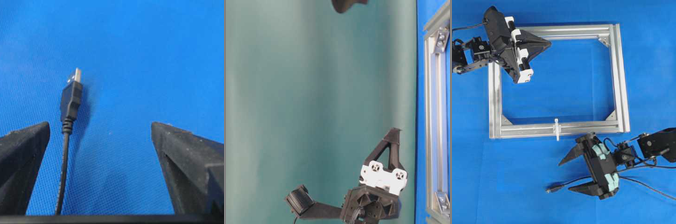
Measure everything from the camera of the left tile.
What's the range from the camera to the dark USB-style plug at (71, 96)?
[A] 0.089 m
[B] 0.188 m
Answer: [B]
Depth-wise, the surface at (31, 178) or the surface at (146, 63): which comes first?
[A] the surface at (31, 178)
[B] the surface at (146, 63)
Answer: [A]
Give me the range from the camera to the surface at (35, 41).
[A] 0.238 m
[B] 0.408 m
Answer: [A]
Is it more than 0.4 m from the camera to the surface at (134, 165)?
[A] Yes
[B] No
Answer: [B]
